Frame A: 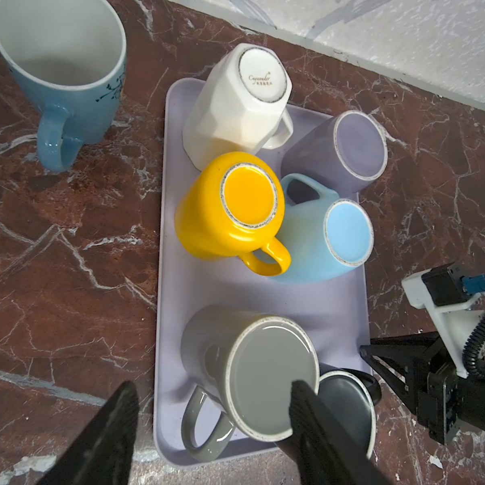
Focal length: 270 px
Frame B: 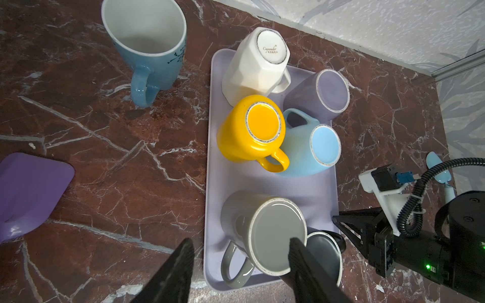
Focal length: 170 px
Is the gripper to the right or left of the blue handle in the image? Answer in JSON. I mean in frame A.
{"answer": "right"}
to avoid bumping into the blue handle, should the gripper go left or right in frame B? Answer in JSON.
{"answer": "right"}
